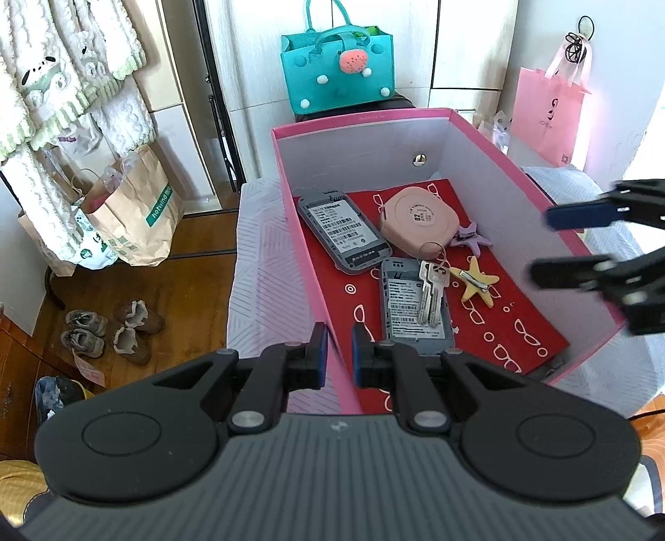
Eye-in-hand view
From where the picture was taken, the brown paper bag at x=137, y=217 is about 32.3 inches away.
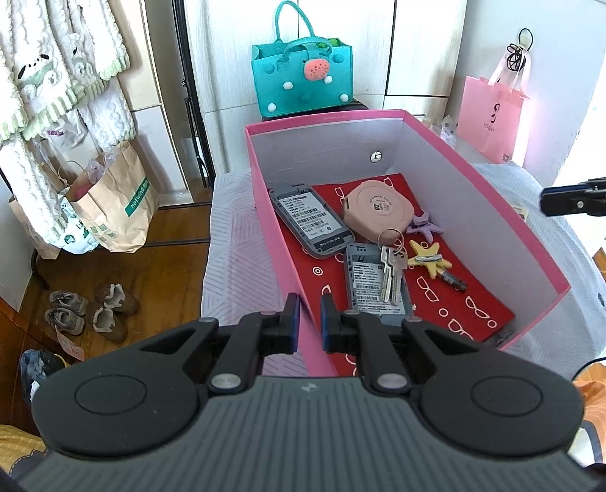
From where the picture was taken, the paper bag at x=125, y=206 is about 33.0 inches away.
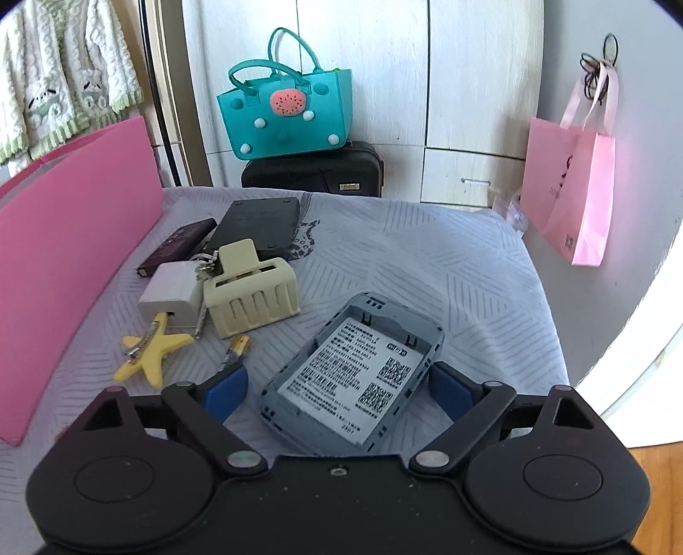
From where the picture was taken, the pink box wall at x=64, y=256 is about 6.7 inches away.
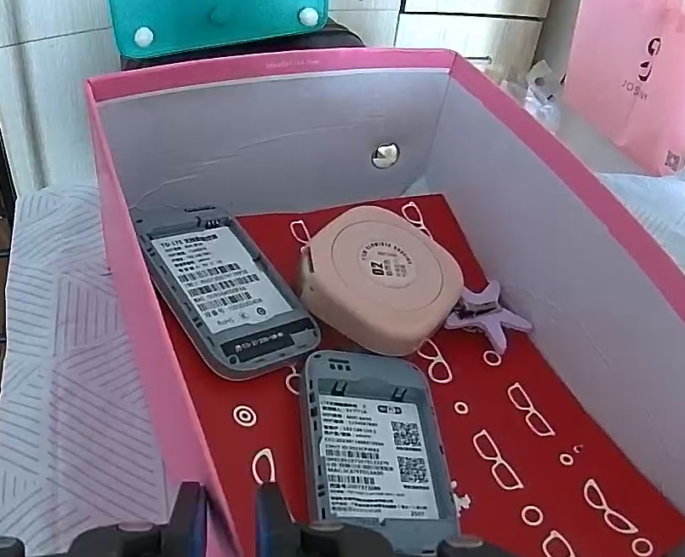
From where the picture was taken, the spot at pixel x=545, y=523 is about 9.9 inches away.
